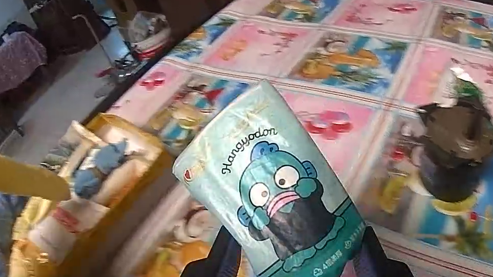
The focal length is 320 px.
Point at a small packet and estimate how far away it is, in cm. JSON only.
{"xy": [259, 172], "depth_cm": 10.5}
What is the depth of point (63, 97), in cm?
234.3
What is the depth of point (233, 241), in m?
0.105
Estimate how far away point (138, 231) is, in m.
0.278
